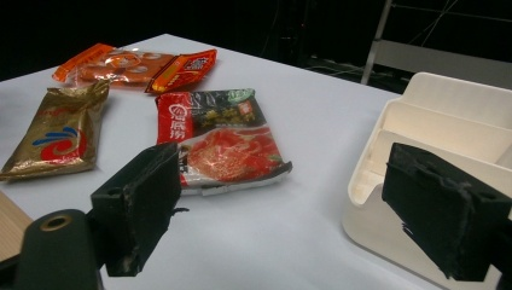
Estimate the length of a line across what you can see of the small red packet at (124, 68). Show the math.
Physical span ≈ 25.8 cm
Edge pixels: (61, 65), (206, 73)
Apparent span = √((206 − 61)² + (73 − 65)²) = 145 px
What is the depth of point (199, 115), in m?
0.38
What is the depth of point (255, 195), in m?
0.28
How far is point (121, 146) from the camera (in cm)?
33.8
